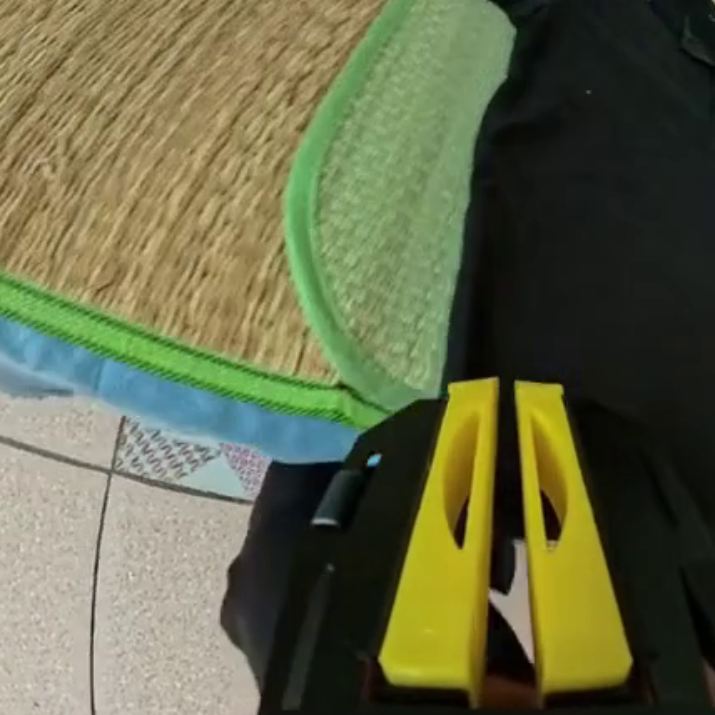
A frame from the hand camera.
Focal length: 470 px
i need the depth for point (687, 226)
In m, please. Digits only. 0.423
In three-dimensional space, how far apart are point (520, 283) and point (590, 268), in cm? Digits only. 8.3
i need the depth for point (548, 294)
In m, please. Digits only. 0.339
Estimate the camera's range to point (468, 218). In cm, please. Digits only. 31.7
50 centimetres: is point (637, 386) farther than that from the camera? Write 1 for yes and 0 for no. 0
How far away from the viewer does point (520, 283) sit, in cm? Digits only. 33.0
